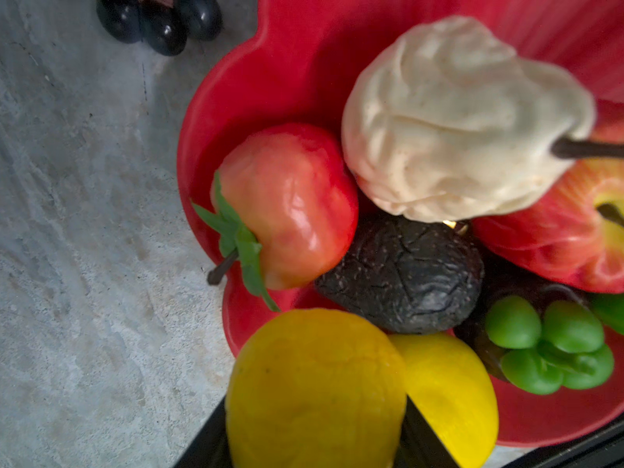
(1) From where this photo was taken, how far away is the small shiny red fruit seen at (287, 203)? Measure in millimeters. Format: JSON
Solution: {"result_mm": 86}
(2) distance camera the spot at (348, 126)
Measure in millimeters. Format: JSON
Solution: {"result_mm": 93}
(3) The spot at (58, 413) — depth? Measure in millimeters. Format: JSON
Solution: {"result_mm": 233}
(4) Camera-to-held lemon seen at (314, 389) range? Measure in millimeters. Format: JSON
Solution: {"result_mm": 63}
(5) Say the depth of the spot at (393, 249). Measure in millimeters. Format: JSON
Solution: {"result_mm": 114}
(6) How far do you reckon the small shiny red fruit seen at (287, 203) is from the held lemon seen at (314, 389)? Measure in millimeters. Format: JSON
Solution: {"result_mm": 51}
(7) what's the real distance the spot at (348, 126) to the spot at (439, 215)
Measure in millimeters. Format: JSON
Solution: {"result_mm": 44}
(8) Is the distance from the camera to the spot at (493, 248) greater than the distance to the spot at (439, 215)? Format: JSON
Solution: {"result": true}
